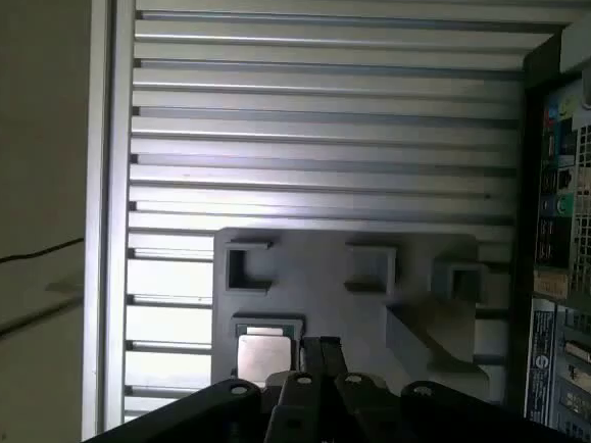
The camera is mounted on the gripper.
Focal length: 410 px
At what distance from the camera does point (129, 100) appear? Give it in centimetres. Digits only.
33.6

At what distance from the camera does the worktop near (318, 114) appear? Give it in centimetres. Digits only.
33.7

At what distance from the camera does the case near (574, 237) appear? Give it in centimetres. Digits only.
27.7

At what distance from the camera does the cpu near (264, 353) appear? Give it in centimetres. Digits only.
31.8

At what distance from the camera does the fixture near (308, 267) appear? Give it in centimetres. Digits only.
33.1

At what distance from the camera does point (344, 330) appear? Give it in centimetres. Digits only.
33.2

